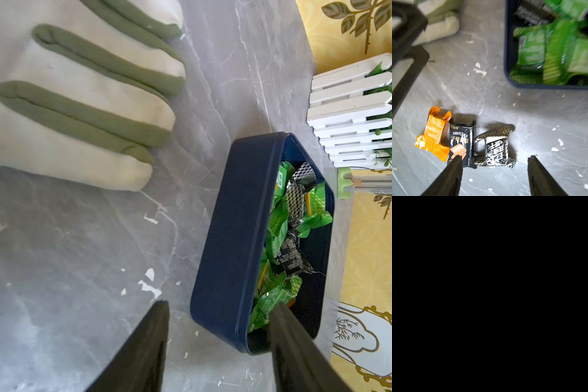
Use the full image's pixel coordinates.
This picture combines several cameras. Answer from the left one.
> left or right of the jaws: the dark blue plastic storage box at (235, 209)
Right
> In gripper-forward terms, how far away is the dark blue plastic storage box at (235, 209) from the tips?
Approximately 11.2 centimeters
